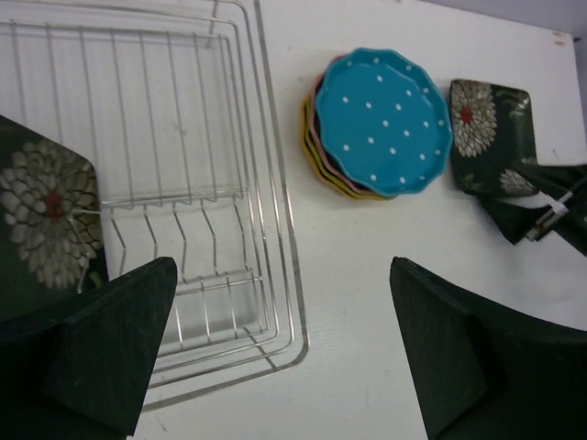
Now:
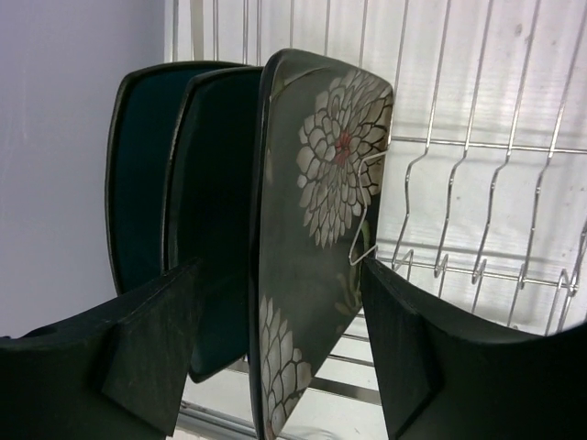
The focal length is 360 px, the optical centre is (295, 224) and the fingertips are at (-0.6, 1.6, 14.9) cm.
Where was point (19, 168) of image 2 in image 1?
out of view
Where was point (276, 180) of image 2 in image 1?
out of view
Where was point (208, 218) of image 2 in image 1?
out of view
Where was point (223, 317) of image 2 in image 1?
out of view
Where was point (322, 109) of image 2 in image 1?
[21, 167]
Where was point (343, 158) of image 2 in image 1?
[57, 215]
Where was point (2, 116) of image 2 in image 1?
out of view
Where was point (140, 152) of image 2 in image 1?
out of view
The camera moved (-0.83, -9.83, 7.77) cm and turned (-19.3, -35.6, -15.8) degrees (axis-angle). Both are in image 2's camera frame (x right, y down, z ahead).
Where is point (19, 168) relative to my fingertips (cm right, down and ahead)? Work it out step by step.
Same point in image 1: out of view, so can't triangulate
Depth ≈ 27.0 cm
Right of the camera ≈ -21.1 cm
Down from the camera ≈ -4.3 cm
From the fingertips = (right, down, depth) - fingertips = (-21.1, -4.3, 27.0) - (-0.6, 1.6, 14.9) = (-20.5, -5.9, 12.1) cm
Between the fingers? no
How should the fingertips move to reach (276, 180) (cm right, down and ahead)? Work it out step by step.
Same point in image 1: out of view, so can't triangulate
Depth ≈ 15.3 cm
Right of the camera = (x - centre x) × depth / focal length = (276 - 295) × 15.3 / 360 = -0.8 cm
Down from the camera = (y - centre y) × depth / focal length = (180 - 224) × 15.3 / 360 = -1.9 cm
From the fingertips = (right, down, depth) - fingertips = (-0.8, -1.9, 15.3) - (-0.6, 1.6, 14.9) = (-0.2, -3.5, 0.4) cm
Between the fingers? no
